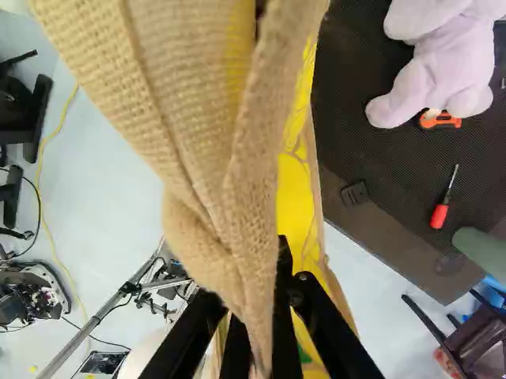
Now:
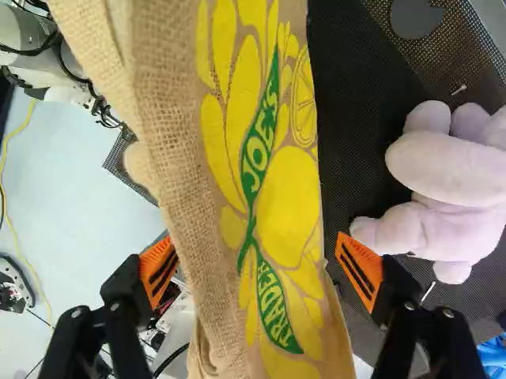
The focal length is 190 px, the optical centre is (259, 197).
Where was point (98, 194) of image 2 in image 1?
[127, 186]
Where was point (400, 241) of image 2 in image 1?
[412, 93]
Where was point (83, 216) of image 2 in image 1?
[114, 210]
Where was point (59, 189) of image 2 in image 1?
[92, 186]
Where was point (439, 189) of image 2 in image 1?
[428, 15]
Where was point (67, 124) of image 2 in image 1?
[97, 123]
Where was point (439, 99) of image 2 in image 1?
out of view
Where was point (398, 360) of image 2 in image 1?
on the gripper
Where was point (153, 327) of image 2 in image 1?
hidden
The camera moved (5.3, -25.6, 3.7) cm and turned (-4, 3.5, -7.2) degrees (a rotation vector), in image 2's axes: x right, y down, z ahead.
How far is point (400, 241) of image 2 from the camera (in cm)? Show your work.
Same point in image 1: (412, 93)
Lens distortion: small
Without the rotation = (412, 93) rotated by (4, -3.5, 7.2) degrees = (411, 100)
Disparity in y = 100 - 241 = -141 px
Pixels from centre = 100 - 197 = -97 px
Depth = (focal length * move down - pixels from centre * move ahead) / disparity = (190 * (-25.6) - (-97) * 3.7) / (-141) = (-4864 - (-358.9)) / (-141) = -4505.1 / (-141) = 32.0 cm
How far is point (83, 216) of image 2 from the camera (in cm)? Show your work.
Same point in image 1: (114, 210)
Lens distortion: small
Without the rotation = (114, 210) rotated by (4, -3.5, 7.2) degrees = (95, 177)
Disparity in y = 177 - 216 = -39 px
Pixels from centre = 177 - 197 = -20 px
Depth = (focal length * move down - pixels from centre * move ahead) / disparity = (190 * (-25.6) - (-20) * 3.7) / (-39) = (-4864 - (-74)) / (-39) = -4790 / (-39) = 122.8 cm
